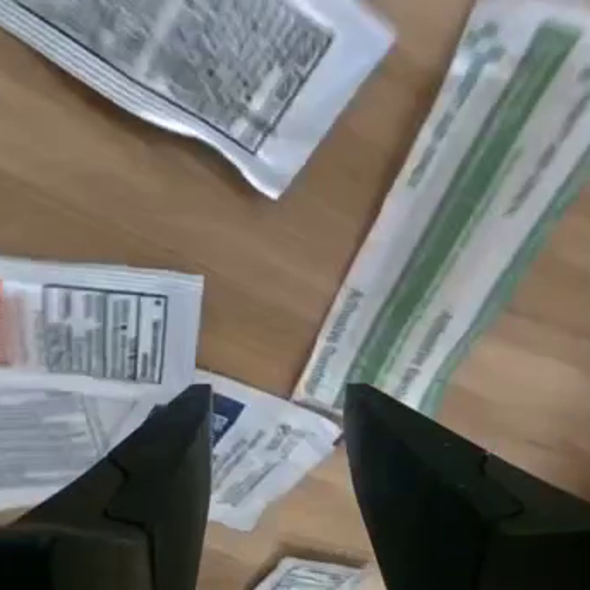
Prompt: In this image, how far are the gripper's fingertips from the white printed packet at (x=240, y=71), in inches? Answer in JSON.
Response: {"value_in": 2.4}

